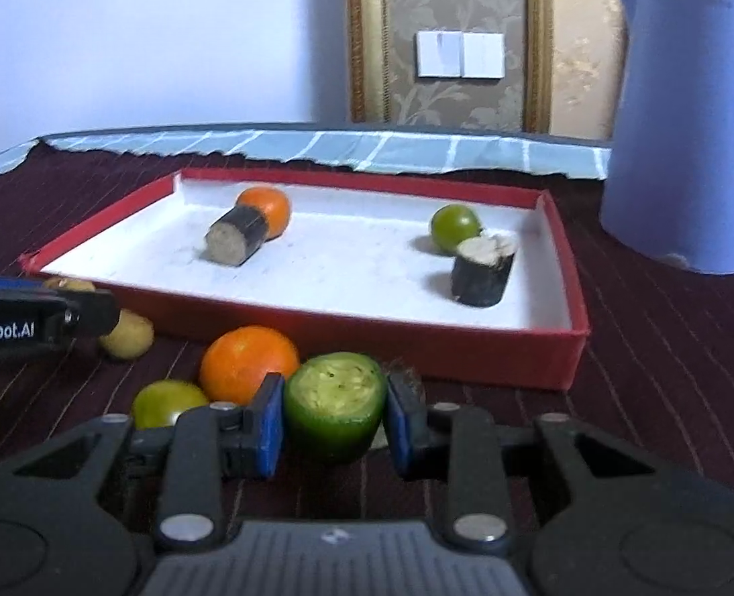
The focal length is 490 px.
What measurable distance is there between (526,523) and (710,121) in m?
0.30

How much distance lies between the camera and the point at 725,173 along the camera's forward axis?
28.8 cm

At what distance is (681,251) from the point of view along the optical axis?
1.063 feet

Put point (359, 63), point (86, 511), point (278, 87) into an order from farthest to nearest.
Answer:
point (278, 87), point (359, 63), point (86, 511)

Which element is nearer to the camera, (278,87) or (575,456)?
(575,456)

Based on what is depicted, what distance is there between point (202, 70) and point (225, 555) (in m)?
1.09

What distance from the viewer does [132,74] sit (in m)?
0.94

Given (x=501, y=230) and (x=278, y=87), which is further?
(x=278, y=87)

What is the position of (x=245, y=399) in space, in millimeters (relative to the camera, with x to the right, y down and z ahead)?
(-50, 43, 202)

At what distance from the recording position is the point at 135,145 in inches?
27.36

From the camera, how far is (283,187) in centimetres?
40.7

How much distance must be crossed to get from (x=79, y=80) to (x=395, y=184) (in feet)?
3.17

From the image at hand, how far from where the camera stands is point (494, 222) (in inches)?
14.83

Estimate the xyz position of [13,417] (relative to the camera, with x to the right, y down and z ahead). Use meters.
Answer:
(-0.174, 0.063, 0.199)

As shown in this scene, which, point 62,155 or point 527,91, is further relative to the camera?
point 527,91

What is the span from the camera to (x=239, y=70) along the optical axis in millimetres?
963

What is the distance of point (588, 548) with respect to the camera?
0.173ft

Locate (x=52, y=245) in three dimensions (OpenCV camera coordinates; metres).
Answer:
(-0.213, -0.033, 0.292)

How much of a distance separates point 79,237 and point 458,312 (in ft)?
0.87

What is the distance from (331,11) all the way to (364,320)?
0.91 meters

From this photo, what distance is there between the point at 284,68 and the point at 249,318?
889 mm

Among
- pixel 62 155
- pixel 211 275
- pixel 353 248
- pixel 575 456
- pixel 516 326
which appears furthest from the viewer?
pixel 62 155

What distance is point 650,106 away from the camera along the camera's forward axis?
1.025 ft
